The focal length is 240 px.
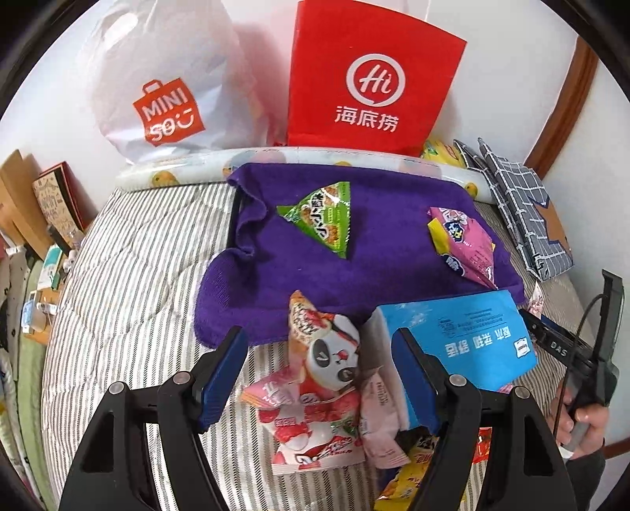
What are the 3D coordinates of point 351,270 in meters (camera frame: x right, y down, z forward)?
(0.031, 0.003, 0.242)

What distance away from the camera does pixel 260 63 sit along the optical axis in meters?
0.284

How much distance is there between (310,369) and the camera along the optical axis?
132mm

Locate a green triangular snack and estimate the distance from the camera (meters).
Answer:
(323, 216), 0.227 meters

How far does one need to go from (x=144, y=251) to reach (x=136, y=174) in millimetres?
131

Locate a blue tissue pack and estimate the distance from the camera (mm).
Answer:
[461,346], 144 mm

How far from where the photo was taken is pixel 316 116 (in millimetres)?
303

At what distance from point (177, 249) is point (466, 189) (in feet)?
1.473

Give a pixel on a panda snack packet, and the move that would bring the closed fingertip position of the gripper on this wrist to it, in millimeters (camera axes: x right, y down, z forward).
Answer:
(327, 354), offset (5, 16, 4)

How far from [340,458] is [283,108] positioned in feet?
1.600

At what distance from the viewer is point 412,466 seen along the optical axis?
0.112 metres

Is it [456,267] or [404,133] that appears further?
[404,133]

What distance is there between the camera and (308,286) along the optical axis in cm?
22.5

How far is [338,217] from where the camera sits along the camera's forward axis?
22.3 centimetres

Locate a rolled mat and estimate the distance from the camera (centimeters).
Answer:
(189, 169), 26.8 centimeters

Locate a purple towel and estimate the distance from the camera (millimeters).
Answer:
[378, 252], 262 millimeters

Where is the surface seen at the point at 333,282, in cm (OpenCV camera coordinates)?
(1.3, 1.5, 23.1)

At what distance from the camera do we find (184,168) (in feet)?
0.871

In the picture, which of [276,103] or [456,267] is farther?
[276,103]

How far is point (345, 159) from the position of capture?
304 mm

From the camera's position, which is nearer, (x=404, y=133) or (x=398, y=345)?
(x=398, y=345)

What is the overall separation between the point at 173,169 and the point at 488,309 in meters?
0.387

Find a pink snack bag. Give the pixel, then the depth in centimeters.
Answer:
[465,248], 22.5 centimeters
